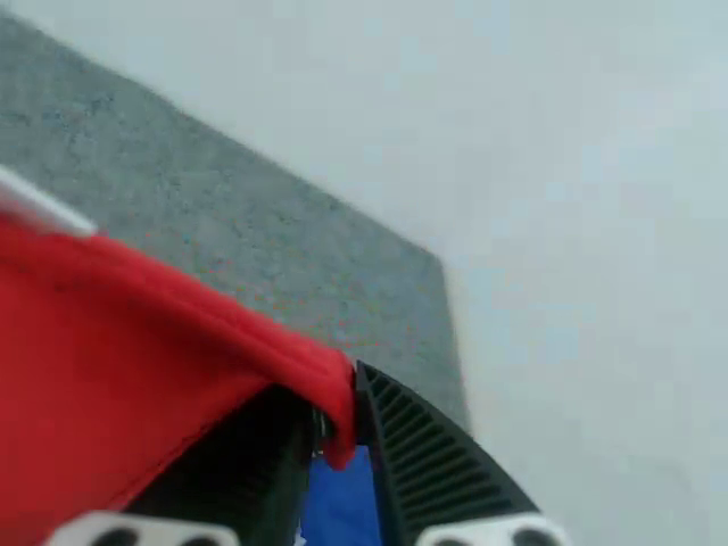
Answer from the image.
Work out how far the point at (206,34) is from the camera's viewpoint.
Looking through the camera, the point at (206,34) is about 44.4 centimetres away.

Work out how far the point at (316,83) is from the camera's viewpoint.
Looking through the camera, the point at (316,83) is about 48.6 centimetres away.

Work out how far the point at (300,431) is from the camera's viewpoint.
Looking through the camera, the point at (300,431) is about 10.7 centimetres away.

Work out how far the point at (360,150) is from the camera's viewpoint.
Looking through the camera, the point at (360,150) is about 54.9 centimetres away.

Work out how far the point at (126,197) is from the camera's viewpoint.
Looking through the camera, the point at (126,197) is about 39.3 centimetres away.

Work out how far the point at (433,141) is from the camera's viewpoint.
Looking through the camera, the point at (433,141) is about 54.5 centimetres away.

